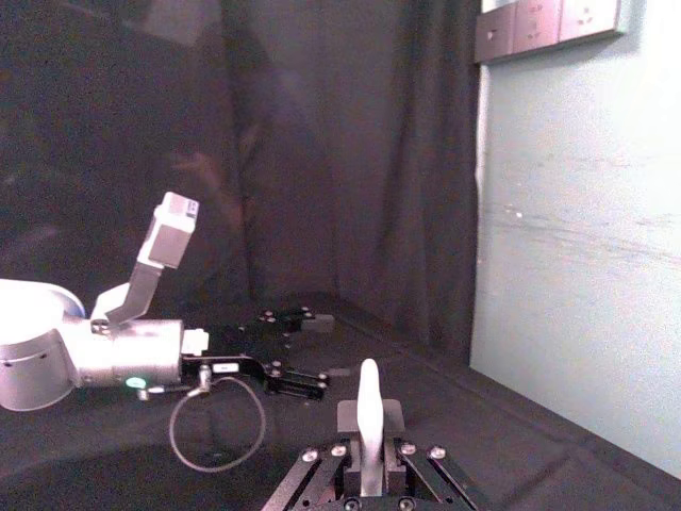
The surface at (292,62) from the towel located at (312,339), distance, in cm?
The camera can't see the towel from here.
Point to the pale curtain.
No pale curtain in view, so I can't say.
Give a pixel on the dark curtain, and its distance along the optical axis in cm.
(320,160), 85.9 cm
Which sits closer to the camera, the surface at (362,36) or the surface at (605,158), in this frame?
The surface at (605,158)
